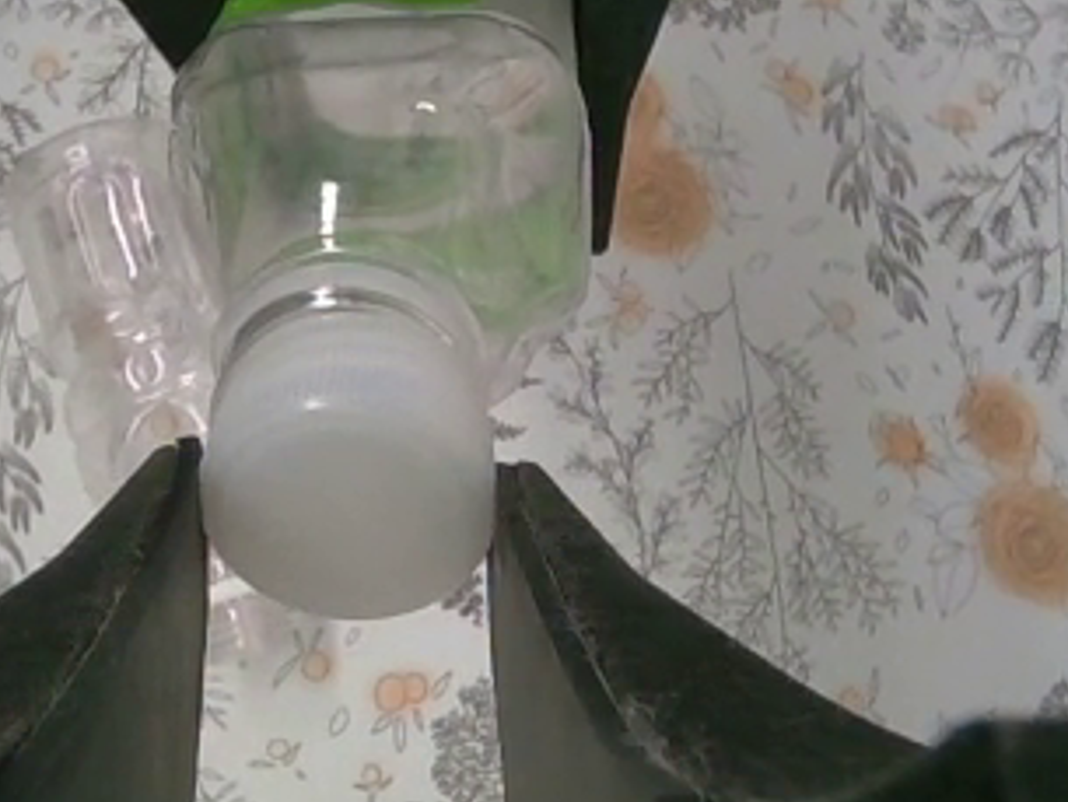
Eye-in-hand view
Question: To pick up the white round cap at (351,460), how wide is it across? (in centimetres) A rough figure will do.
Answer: approximately 3 cm

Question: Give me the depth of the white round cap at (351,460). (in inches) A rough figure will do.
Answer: approximately 5 in

